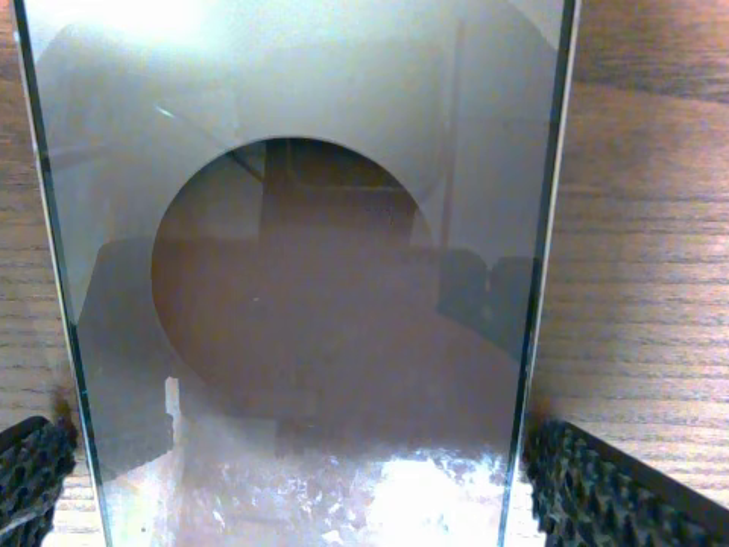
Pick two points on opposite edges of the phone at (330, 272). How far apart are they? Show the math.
Actual size: about 8.5 cm
Endpoints: (56, 272), (544, 272)
Size in pixels = 544 - 56 = 488 px
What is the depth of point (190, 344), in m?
0.088
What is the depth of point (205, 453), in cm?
9.5
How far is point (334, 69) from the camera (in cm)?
7.5
